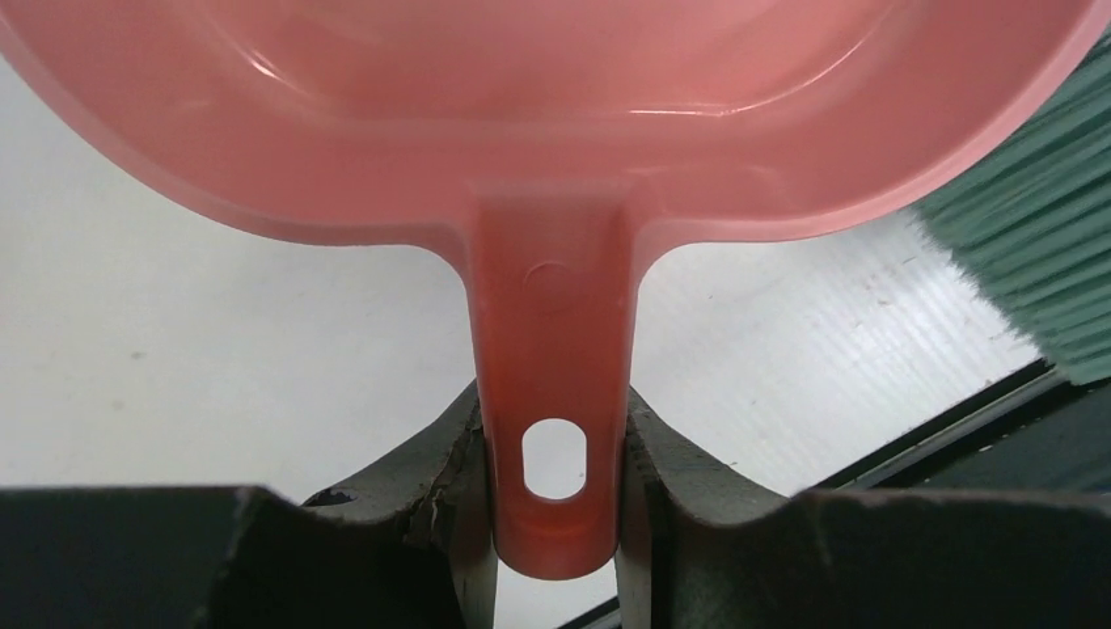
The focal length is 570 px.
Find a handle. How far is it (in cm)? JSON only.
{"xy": [553, 287], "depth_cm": 9.3}
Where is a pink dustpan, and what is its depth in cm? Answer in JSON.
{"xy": [283, 108], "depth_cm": 10.6}
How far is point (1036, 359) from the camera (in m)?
0.243
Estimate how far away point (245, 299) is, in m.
0.246
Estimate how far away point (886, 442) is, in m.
0.269
